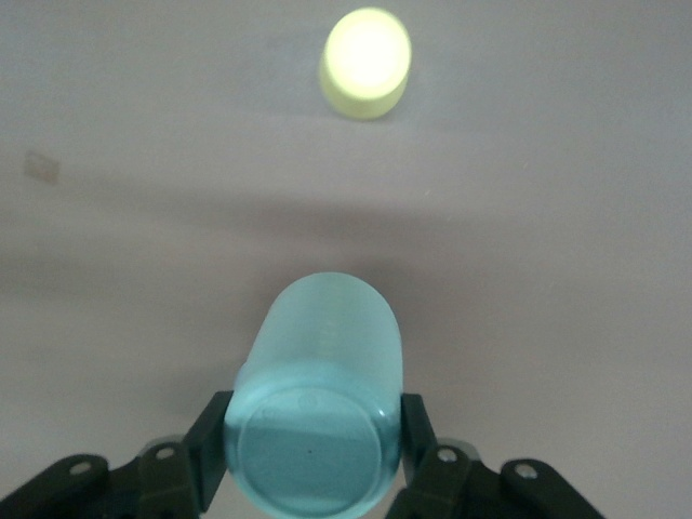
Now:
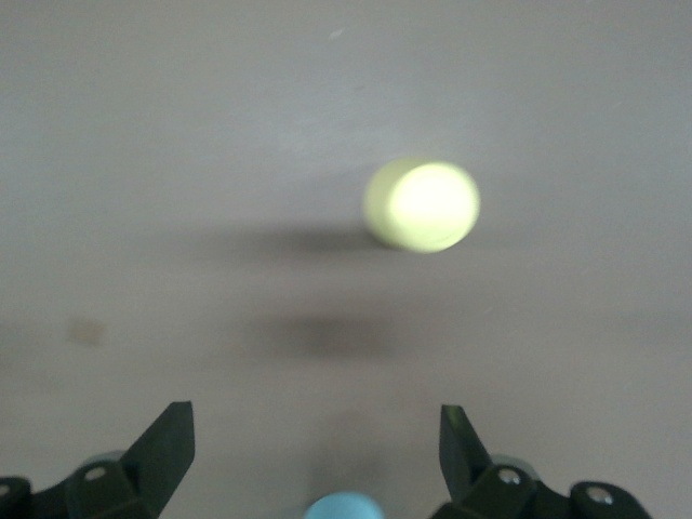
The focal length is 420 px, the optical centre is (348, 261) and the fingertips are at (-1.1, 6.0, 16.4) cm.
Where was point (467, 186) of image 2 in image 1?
[399, 31]
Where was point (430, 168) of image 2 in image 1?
[365, 11]
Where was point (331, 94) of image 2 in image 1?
out of view
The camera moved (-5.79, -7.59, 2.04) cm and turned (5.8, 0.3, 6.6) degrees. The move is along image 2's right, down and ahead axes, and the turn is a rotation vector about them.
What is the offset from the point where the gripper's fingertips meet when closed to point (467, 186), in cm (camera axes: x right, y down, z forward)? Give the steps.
Same point in image 1: (399, 31)
Lens distortion: small
Without the rotation = (399, 31) rotated by (-5.8, -0.3, -6.6) degrees = (371, 80)
Disparity in y = 80 - 186 = -106 px
Pixels from centre = 80 - 261 = -181 px
Depth = (focal length * move down - pixels from centre * move ahead) / disparity = (420 * (-7.59) - (-181) * 2.04) / (-106) = (-3187.8 - (-369.24)) / (-106) = -2818.56 / (-106) = 26.6 cm
Right of the camera = (x - centre x) * depth / focal length = (467 - 348) * 26.6 / 420 = 7.5 cm
Down from the camera = (y - centre y) * depth / focal length = (186 - 261) * 26.6 / 420 = -4.8 cm
Offset = (right, down, depth) - fingertips = (7.5, -4.8, 26.6) - (-1.1, 6.0, 16.4) = (8.6, -10.8, 10.2) cm
Would the fingertips close on that exact spot? no
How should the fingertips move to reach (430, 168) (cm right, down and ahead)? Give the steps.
Same point in image 1: (365, 11)
Lens distortion: small
Without the rotation = (365, 11) rotated by (-5.8, -0.3, -6.6) degrees = (337, 65)
Disparity in y = 65 - 168 = -103 px
Pixels from centre = 65 - 261 = -196 px
Depth = (focal length * move down - pixels from centre * move ahead) / disparity = (420 * (-7.59) - (-196) * 2.04) / (-103) = (-3187.8 - (-399.84)) / (-103) = -2787.96 / (-103) = 27.1 cm
Right of the camera = (x - centre x) * depth / focal length = (430 - 348) * 27.1 / 420 = 5.3 cm
Down from the camera = (y - centre y) * depth / focal length = (168 - 261) * 27.1 / 420 = -6.0 cm
Offset = (right, down, depth) - fingertips = (5.3, -6.0, 27.1) - (-1.1, 6.0, 16.4) = (6.4, -12.0, 10.7) cm
Would the fingertips close on that exact spot? no
